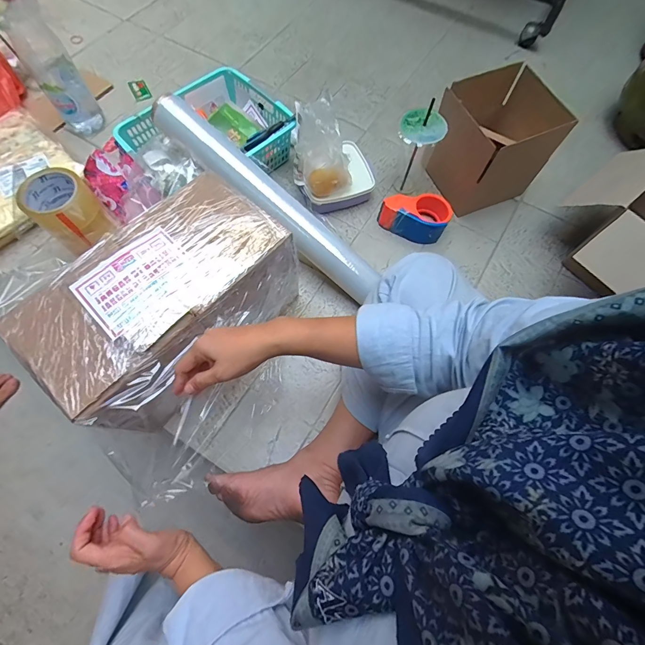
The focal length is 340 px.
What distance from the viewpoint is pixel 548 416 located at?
207mm

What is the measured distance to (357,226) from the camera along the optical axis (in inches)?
29.13

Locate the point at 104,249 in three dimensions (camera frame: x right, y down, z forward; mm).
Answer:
(-295, -99, 465)

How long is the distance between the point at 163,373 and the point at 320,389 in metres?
0.28

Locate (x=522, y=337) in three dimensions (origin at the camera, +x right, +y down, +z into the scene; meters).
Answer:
(0.113, 0.008, 0.194)

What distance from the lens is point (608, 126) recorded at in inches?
33.94

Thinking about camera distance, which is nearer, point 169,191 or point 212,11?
point 169,191

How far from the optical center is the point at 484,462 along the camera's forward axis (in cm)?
17.7

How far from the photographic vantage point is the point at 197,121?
24.00 inches

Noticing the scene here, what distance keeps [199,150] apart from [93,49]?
0.72 m

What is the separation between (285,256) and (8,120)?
0.78 meters

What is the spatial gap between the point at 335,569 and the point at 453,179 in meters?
0.79

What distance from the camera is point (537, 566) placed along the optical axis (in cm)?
15.5

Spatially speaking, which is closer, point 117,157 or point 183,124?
point 183,124

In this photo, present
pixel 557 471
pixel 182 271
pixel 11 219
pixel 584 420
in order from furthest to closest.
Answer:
pixel 11 219 > pixel 182 271 > pixel 584 420 > pixel 557 471

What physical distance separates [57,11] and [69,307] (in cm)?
115.3

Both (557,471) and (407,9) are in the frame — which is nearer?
(557,471)

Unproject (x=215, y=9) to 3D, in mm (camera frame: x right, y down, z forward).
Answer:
(-322, -942, 1030)

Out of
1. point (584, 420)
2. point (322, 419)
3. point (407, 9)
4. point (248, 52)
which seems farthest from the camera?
point (407, 9)

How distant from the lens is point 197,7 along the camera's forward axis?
1035 mm

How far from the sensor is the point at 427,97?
883mm

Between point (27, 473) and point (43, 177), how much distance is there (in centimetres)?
65.6

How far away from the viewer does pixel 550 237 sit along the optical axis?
749 mm
